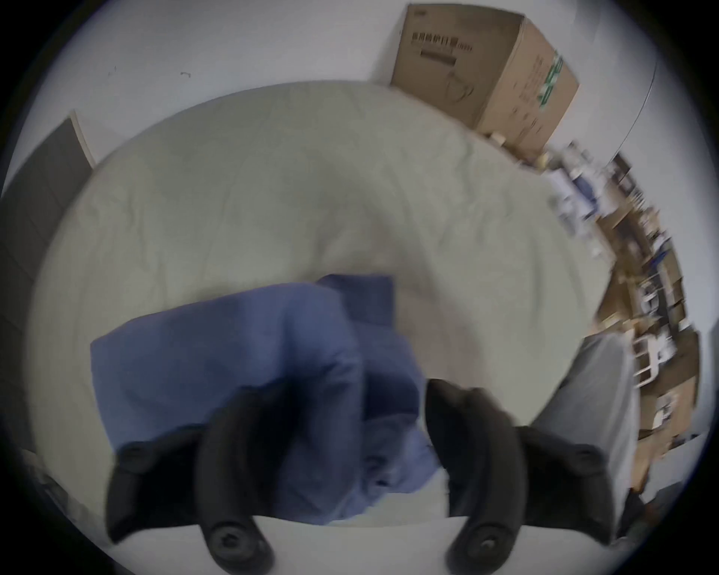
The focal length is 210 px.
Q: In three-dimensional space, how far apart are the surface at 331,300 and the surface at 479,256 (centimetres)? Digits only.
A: 19.5
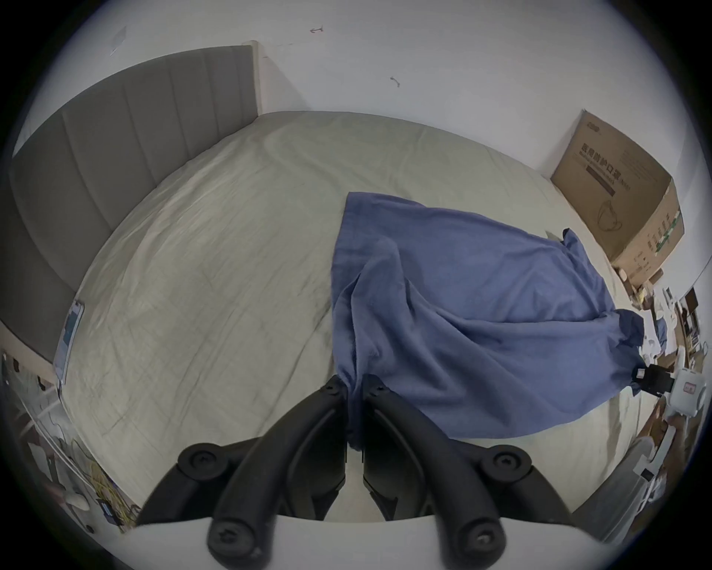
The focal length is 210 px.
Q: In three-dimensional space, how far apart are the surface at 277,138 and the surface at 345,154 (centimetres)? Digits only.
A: 22.8
